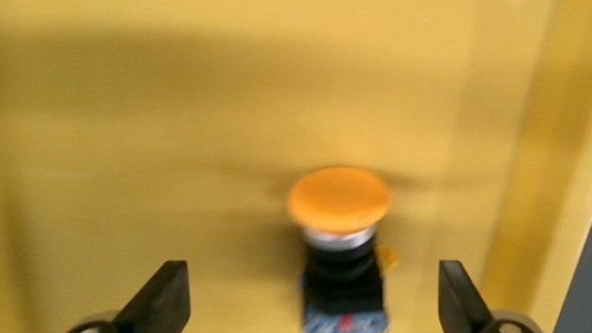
The camera depth at the orange-yellow cap is 16.0 centimetres.
A gripper closing on the orange-yellow cap needs an opening of about 3.8 centimetres.
The camera sees the yellow tray at a depth of 16.0 centimetres.
The distance separating the yellow tray located at (205, 31) and the orange-yellow cap located at (342, 200) is roughly 8.1 centimetres.
